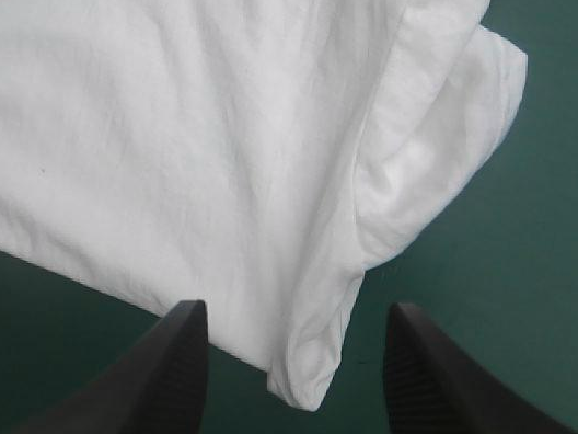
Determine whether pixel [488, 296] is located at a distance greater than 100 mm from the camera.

Yes

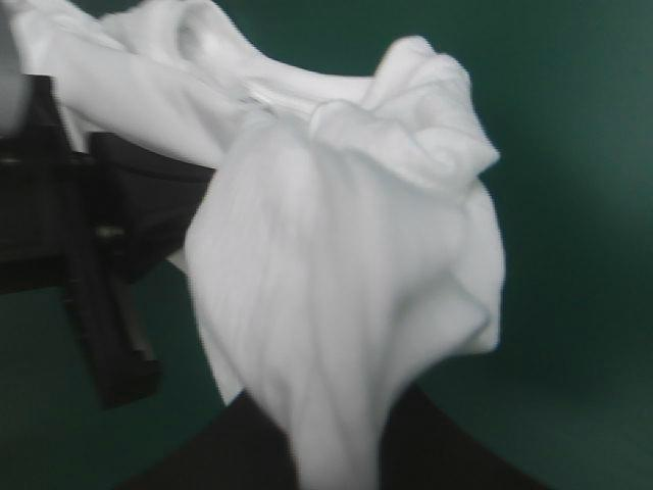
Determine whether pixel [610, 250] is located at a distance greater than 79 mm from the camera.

Yes

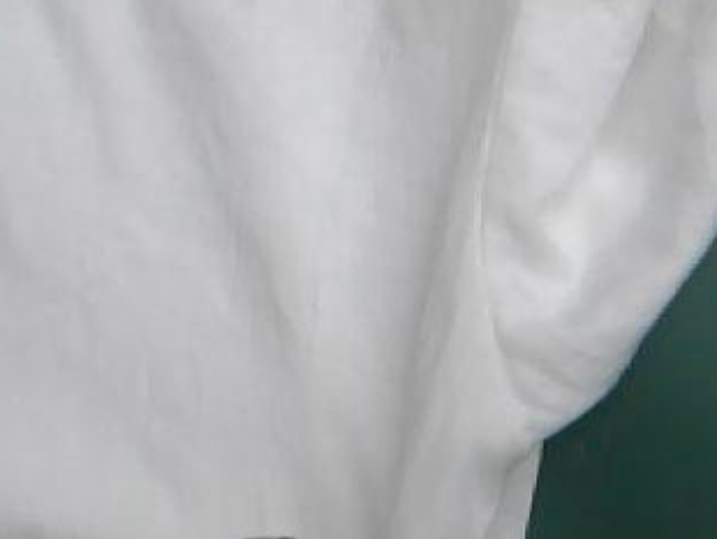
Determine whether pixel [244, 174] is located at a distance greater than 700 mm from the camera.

No

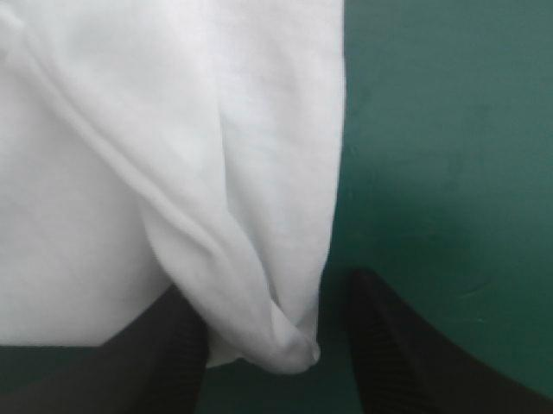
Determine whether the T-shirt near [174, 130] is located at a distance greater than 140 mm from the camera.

No

